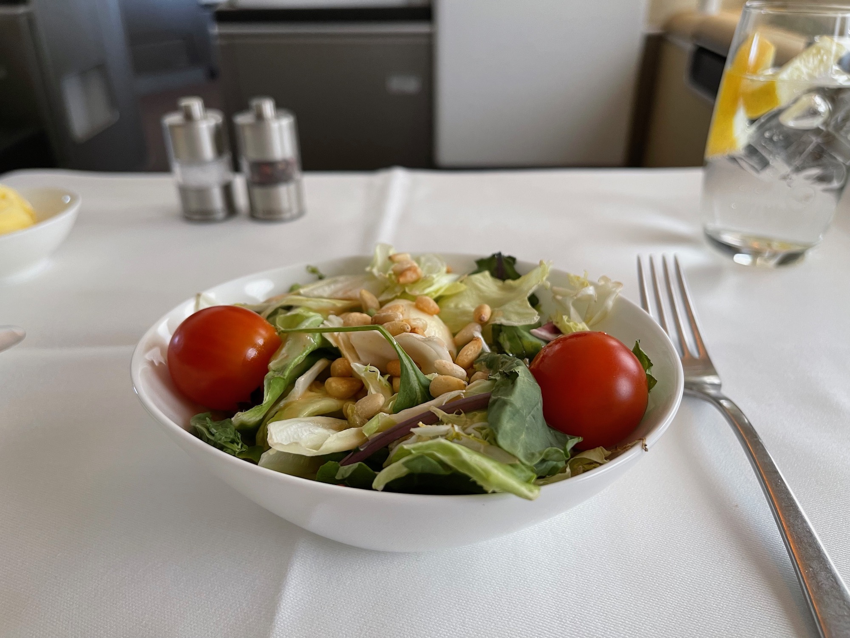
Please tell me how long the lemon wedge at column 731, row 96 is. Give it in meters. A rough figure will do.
My estimate is 0.06 meters.
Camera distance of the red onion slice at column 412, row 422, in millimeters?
Close to 213 millimeters.
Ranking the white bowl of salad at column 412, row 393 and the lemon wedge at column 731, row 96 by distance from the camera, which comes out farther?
The lemon wedge is deeper.
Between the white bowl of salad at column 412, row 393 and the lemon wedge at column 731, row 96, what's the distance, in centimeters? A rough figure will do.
That's roughly 21 centimeters.
